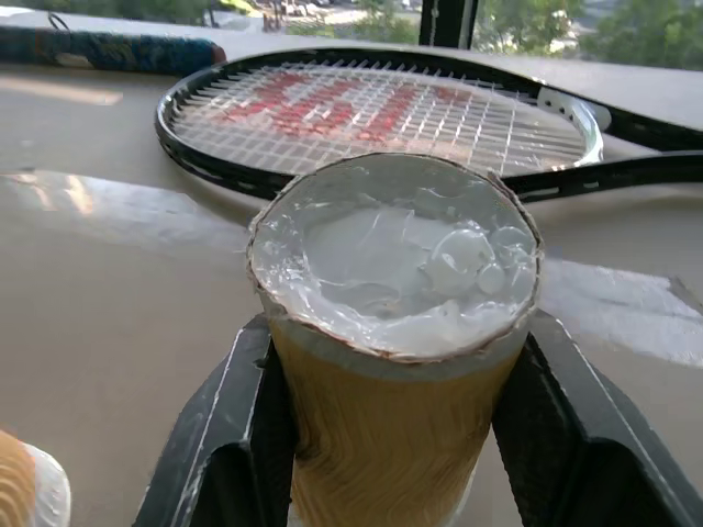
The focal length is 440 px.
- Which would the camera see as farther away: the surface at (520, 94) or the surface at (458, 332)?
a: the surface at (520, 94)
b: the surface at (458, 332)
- a
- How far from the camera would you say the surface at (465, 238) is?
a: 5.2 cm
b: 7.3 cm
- b
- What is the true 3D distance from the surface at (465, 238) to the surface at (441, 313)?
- 1.6 cm.
